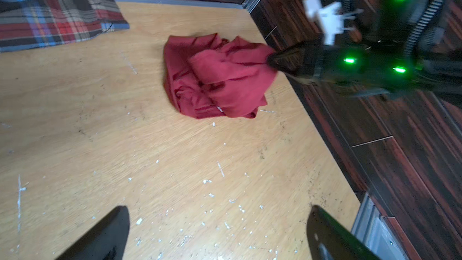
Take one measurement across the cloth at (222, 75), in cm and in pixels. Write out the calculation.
Physical span ≈ 21.8 cm
Endpoints: (166, 76), (275, 75)
Span in pixels = √((275 - 166)² + (76 - 75)²) = 109 px
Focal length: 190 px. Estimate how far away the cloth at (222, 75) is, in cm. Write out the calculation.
Distance = focal length · physical span / span in pixels = 190 · 21.8 / 109 = 38.0 cm
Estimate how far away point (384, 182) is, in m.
0.565
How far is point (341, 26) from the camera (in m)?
0.301
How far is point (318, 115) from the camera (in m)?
0.640
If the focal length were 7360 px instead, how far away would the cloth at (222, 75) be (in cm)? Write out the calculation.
Distance = focal length · physical span / span in pixels = 7360 · 21.8 / 109 = 1472.0 cm
